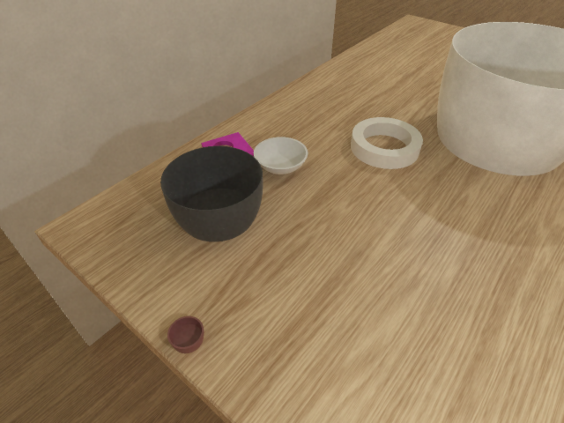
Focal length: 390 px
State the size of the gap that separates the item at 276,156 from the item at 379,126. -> about 0.080 metres
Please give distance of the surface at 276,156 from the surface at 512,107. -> about 0.331 metres
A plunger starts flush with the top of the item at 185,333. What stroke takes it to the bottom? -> about 0.011 metres
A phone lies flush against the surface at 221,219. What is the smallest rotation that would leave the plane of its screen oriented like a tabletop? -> about 87°
